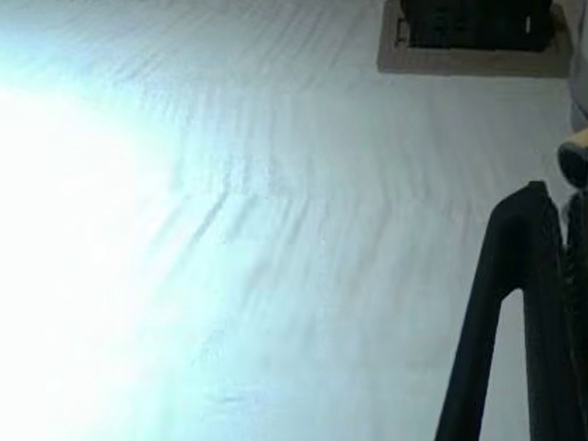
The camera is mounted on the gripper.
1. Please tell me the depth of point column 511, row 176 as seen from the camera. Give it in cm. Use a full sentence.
Point column 511, row 176 is at a depth of 50.0 centimetres.
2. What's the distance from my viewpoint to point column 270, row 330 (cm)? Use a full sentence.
Point column 270, row 330 has a depth from the camera of 41.1 centimetres.
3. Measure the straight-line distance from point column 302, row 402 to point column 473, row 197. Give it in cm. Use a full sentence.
A string stretched from point column 302, row 402 to point column 473, row 197 would measure 16.7 centimetres.
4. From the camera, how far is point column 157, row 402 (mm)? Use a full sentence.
From the viewpoint of this photo, point column 157, row 402 is 382 millimetres away.
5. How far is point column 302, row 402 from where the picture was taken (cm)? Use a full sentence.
In this image, the depth of point column 302, row 402 is roughly 37.5 centimetres.
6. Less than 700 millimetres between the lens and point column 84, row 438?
Yes
